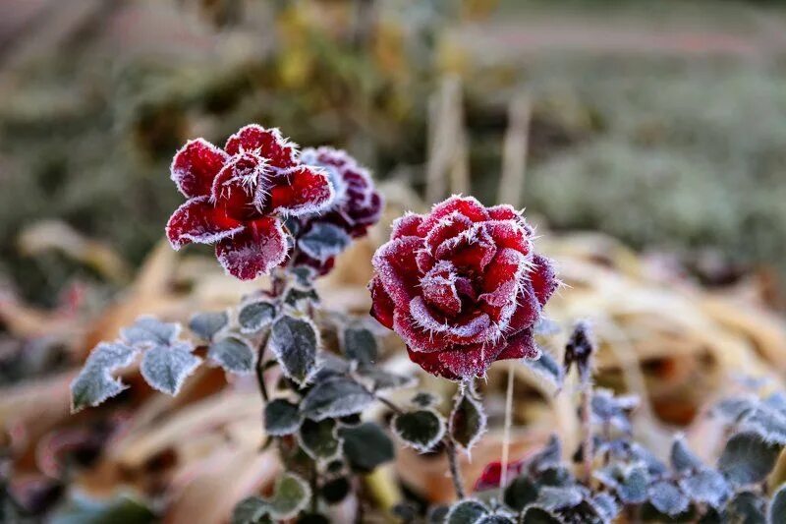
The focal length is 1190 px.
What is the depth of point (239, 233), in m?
0.364
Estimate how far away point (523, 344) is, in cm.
35.2
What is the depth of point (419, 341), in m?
0.344
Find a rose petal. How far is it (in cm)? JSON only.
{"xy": [441, 328], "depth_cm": 34.0}
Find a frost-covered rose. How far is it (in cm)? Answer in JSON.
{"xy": [462, 287], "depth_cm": 34.8}
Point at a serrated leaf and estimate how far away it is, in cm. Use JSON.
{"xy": [335, 398], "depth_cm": 40.4}
